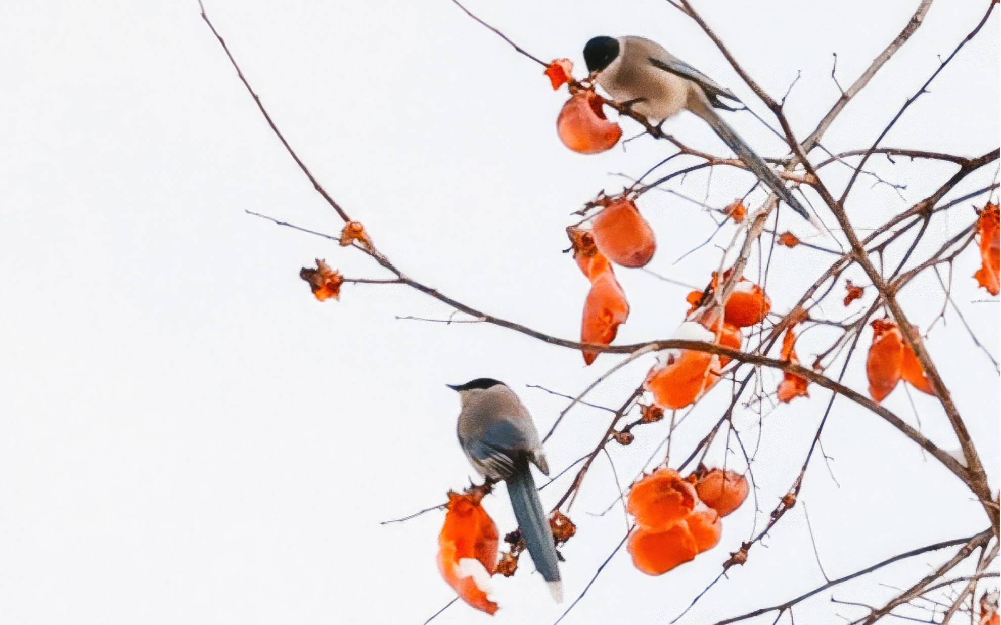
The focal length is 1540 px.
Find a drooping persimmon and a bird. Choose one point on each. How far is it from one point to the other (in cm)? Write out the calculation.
Drooping persimmon: pixel (468, 550), depth ~ 163.2 cm
Bird: pixel (509, 462), depth ~ 187.3 cm
Gap across the image ~ 8.3 cm
Depth gap = 187.3 - 163.2 = 24.1 cm
Total distance = sqrt(gap across the image**2 + depth gap**2) = sqrt(8.3**2 + 24.1**2) = 25.5 cm
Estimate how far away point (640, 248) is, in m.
1.780
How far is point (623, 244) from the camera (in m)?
1.781
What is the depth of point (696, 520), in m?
1.654
